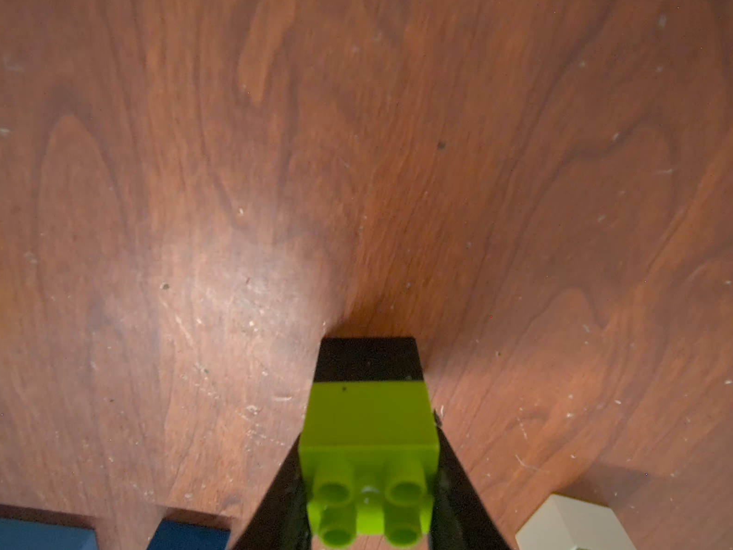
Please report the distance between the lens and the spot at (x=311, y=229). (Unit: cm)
8
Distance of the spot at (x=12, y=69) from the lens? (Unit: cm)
7
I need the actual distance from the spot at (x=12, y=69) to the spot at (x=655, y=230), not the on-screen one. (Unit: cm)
16
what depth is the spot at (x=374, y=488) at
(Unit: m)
0.07
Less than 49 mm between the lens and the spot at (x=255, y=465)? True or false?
false
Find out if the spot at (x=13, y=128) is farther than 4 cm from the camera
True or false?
true
